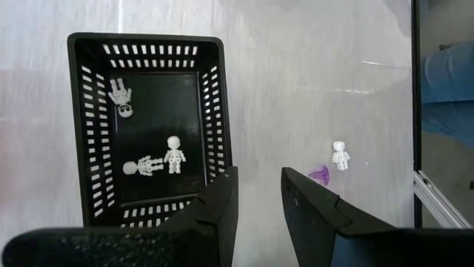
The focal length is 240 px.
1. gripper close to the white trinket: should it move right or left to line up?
right
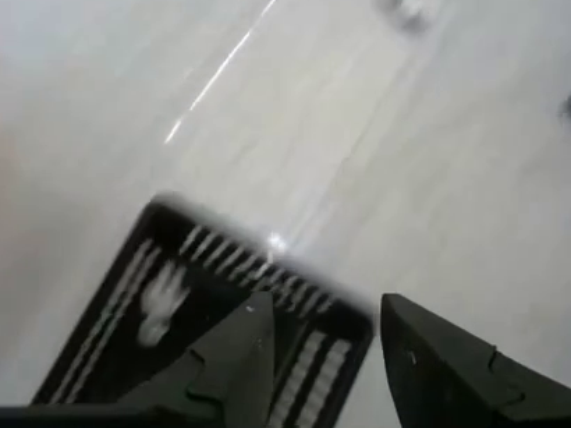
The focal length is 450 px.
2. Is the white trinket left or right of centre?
left
